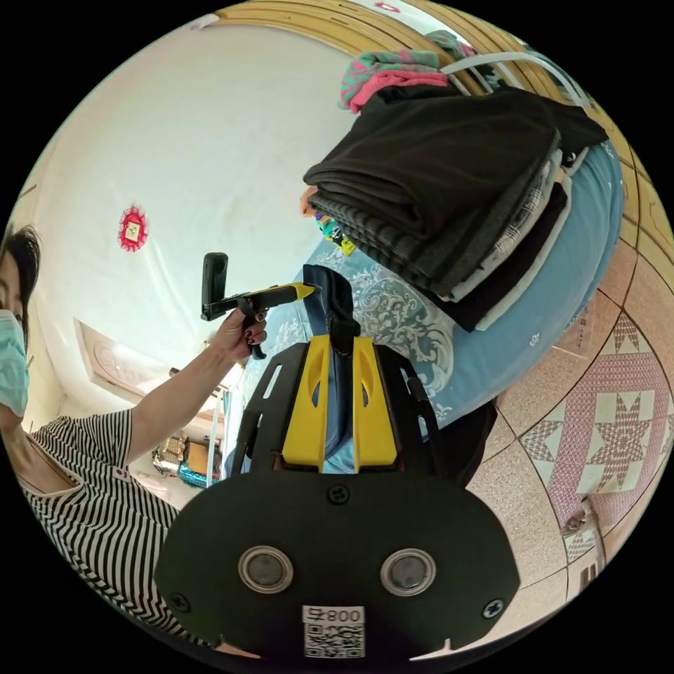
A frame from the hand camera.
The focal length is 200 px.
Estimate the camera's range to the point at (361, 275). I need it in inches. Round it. around 24 in
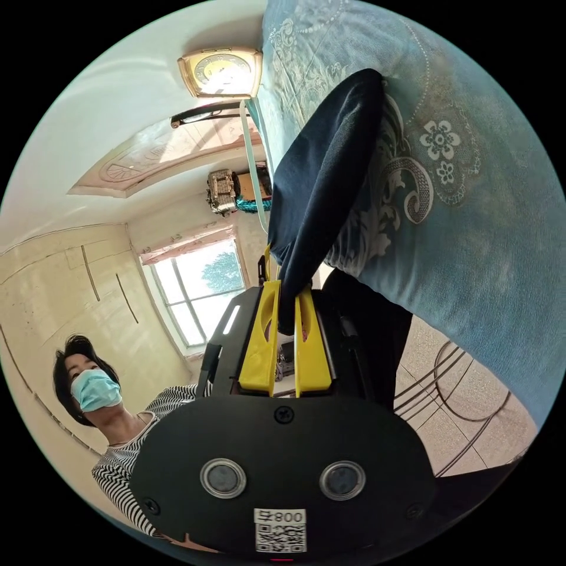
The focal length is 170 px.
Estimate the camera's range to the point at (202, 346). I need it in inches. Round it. around 170 in
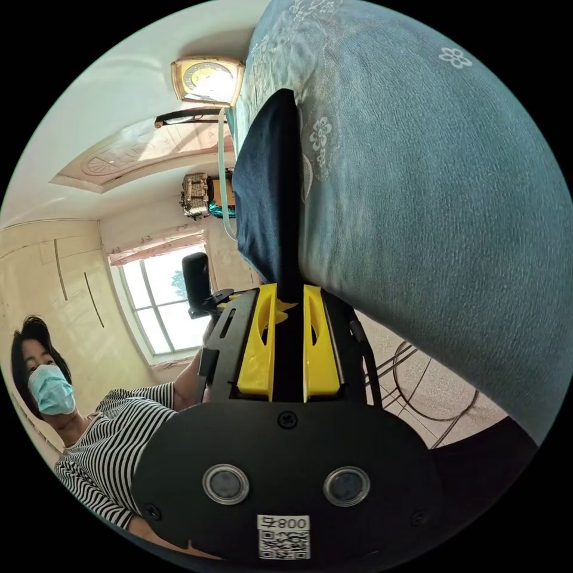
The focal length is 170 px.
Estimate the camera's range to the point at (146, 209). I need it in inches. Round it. around 95 in
